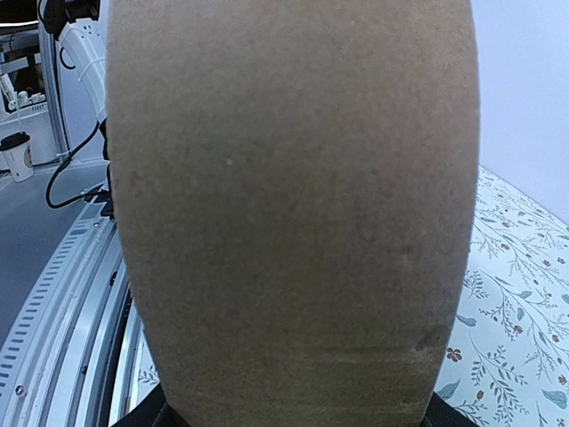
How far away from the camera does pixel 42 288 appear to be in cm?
27.7

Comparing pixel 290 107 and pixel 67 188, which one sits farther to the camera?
pixel 67 188

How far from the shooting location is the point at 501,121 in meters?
0.568

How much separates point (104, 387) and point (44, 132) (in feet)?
2.364

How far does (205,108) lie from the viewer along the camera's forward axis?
47 mm

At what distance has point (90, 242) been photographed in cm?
36.3

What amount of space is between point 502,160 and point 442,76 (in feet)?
2.416

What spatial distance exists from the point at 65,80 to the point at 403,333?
0.807m

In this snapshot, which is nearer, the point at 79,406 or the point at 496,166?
the point at 79,406

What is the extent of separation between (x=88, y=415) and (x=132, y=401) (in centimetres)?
4.2

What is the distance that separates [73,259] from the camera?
0.329m

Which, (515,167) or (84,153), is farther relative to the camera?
(84,153)

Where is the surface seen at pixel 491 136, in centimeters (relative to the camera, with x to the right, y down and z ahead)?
(50.4, -18.4, 61.2)

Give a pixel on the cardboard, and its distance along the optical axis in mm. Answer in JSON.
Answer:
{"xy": [293, 205], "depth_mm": 49}

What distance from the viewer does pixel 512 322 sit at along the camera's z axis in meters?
0.249

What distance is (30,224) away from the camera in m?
0.396

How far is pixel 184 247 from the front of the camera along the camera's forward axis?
53 mm

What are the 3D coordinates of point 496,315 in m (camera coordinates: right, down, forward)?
(0.228, 0.112, 0.261)
